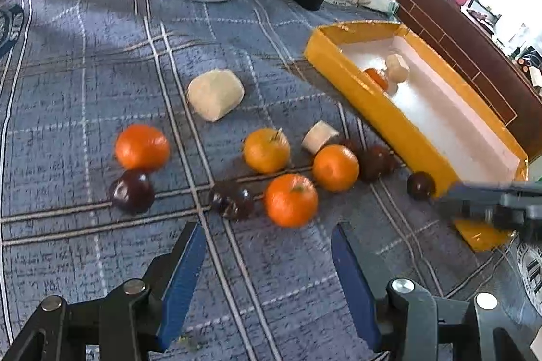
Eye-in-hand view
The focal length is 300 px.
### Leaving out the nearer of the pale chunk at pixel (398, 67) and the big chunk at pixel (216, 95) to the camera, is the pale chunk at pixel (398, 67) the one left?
Yes.

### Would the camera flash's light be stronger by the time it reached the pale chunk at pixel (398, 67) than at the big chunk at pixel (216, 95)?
No.

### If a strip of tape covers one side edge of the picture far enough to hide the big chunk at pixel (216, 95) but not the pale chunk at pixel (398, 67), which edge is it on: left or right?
Left.

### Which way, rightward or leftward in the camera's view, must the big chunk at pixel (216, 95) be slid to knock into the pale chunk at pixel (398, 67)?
Rightward.

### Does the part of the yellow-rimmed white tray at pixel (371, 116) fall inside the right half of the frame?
Yes.

